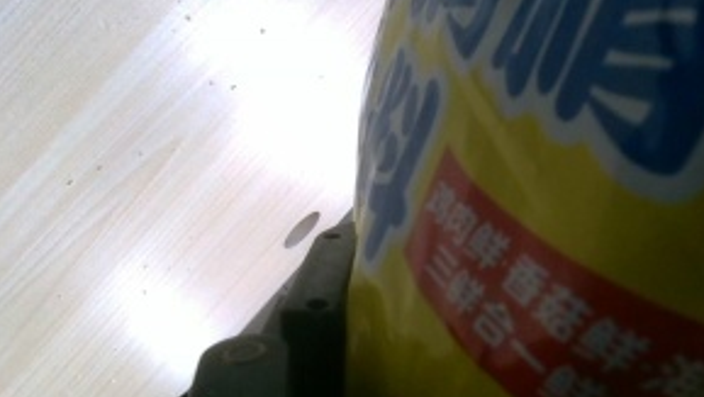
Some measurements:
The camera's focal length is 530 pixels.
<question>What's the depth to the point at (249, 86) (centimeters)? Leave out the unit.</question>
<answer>31.9</answer>
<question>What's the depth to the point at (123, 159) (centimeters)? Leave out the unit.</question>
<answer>28.5</answer>
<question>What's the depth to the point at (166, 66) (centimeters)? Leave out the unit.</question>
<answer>25.8</answer>
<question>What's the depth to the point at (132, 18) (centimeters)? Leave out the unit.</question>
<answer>22.3</answer>
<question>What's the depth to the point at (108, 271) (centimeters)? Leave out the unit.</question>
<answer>35.5</answer>
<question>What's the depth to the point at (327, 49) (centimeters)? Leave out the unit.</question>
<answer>35.1</answer>
